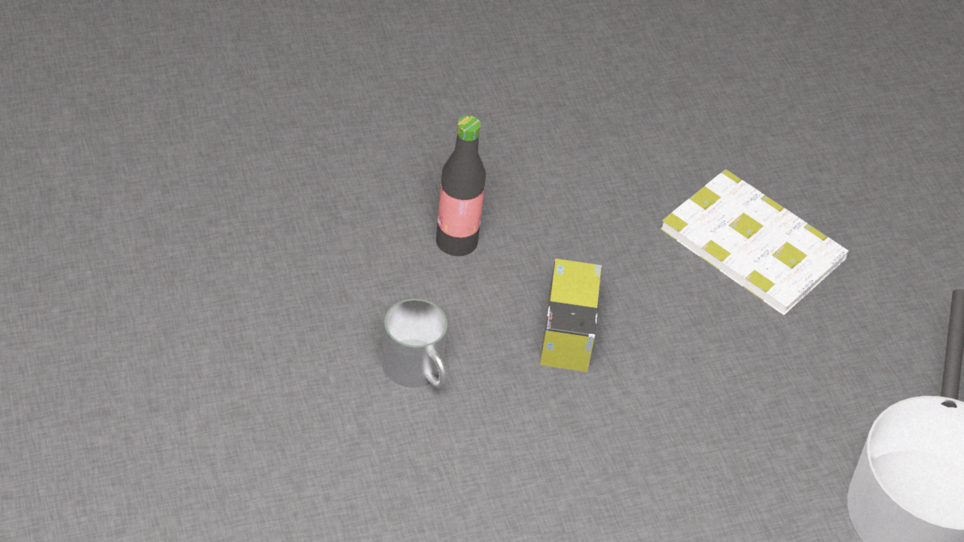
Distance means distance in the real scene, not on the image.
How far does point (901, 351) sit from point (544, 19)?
81.0 centimetres

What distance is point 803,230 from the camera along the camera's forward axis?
252.6 centimetres

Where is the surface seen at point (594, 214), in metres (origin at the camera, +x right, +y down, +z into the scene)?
(0.164, -0.082, 2.538)

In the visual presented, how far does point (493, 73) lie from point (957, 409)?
2.983 feet

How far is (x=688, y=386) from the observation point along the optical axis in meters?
2.34

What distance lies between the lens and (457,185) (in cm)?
235.9

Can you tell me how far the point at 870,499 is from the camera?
2154 millimetres

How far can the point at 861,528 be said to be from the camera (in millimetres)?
2197

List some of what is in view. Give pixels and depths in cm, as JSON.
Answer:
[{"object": "bottle", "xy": [462, 193], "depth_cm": 236.7}, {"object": "book", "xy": [755, 241], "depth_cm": 250.4}]

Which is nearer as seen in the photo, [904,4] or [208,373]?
[208,373]

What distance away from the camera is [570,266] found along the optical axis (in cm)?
236.3

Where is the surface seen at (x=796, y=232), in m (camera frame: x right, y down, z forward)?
(0.454, -0.055, 2.522)

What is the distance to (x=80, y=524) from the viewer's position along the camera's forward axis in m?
2.13

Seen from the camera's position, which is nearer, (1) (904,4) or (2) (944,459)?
(2) (944,459)

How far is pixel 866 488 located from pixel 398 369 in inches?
24.15

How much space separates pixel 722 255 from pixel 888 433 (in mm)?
373

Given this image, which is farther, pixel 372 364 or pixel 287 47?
pixel 287 47

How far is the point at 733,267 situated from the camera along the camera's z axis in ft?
8.10
